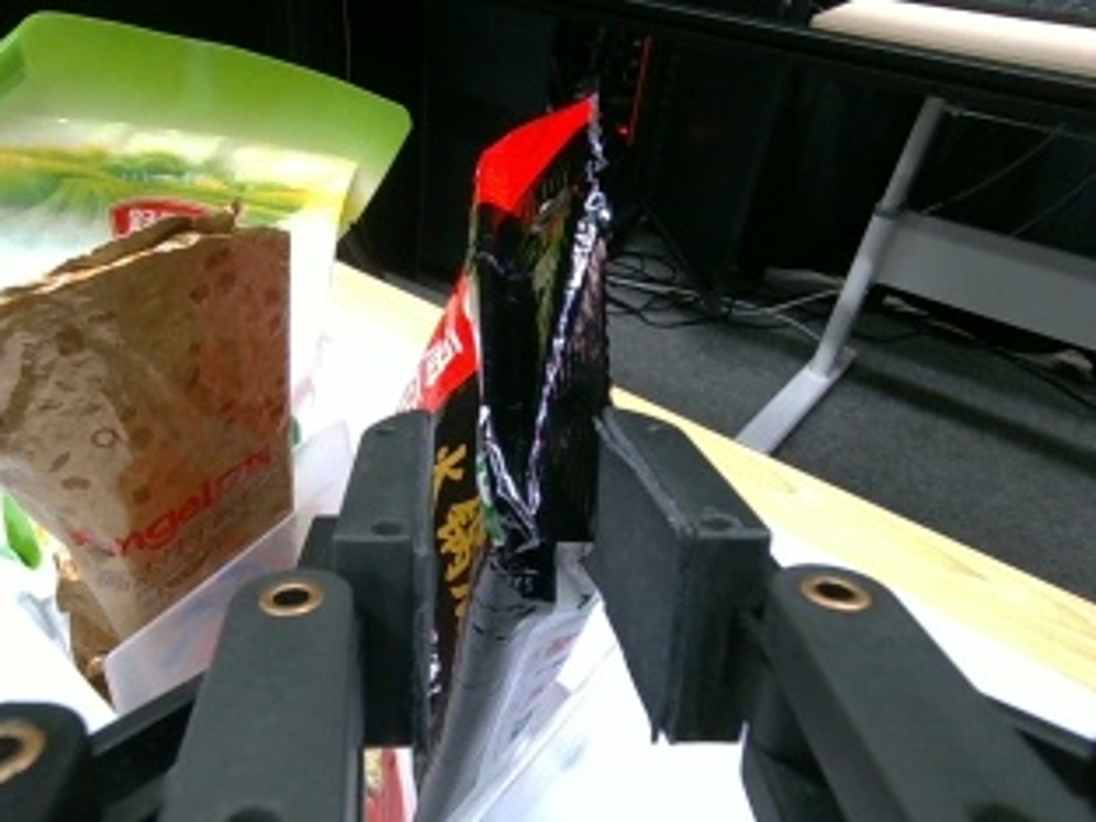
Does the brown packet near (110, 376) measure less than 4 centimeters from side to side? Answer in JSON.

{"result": false}

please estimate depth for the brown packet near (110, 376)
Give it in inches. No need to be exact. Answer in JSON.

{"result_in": 7}

